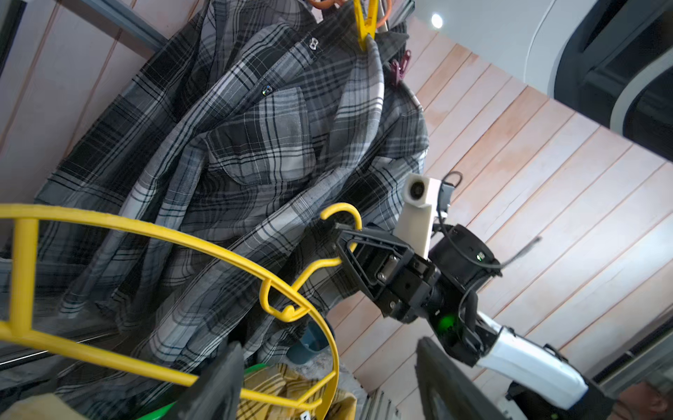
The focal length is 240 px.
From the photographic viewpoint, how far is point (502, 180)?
67.0cm

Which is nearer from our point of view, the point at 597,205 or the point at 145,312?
the point at 145,312

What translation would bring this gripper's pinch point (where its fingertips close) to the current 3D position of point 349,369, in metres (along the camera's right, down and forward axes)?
(0.063, 0.428, 0.686)

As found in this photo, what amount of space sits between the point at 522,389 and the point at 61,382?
65.2cm

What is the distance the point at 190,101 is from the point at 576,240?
36.28 inches

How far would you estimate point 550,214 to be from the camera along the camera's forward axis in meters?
0.63

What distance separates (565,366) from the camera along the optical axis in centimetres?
34.0

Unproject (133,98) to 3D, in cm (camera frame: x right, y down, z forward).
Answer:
(-29.1, -16.2, 34.9)

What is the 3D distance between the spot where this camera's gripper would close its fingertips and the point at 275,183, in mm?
233

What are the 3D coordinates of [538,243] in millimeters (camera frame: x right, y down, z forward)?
(562, 72, 634)

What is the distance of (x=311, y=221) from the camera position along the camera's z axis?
0.28 metres

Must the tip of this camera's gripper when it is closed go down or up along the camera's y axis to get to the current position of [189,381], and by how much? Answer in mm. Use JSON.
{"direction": "down", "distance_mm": 64}

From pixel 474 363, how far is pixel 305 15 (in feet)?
1.50

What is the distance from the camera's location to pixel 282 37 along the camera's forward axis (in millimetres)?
293

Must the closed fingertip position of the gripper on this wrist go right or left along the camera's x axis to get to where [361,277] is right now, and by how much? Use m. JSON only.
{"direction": "right", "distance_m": 0.030}

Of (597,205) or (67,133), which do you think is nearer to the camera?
(67,133)

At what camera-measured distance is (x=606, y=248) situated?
58.3cm

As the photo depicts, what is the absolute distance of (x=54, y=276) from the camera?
1.163 ft

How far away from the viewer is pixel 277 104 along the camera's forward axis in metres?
0.27

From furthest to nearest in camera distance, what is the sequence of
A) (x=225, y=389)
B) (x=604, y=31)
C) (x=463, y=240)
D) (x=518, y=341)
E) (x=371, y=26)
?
(x=604, y=31), (x=518, y=341), (x=463, y=240), (x=371, y=26), (x=225, y=389)

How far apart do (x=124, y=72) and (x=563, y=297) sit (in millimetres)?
1081

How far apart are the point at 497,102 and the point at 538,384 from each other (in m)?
0.67

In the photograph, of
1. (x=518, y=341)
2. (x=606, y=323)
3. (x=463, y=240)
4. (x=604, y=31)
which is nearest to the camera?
(x=463, y=240)

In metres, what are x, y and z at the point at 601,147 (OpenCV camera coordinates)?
(0.689, -0.163, 0.598)

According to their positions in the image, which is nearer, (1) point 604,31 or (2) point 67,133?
(2) point 67,133

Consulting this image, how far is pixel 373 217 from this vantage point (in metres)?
0.34

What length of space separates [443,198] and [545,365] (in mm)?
280
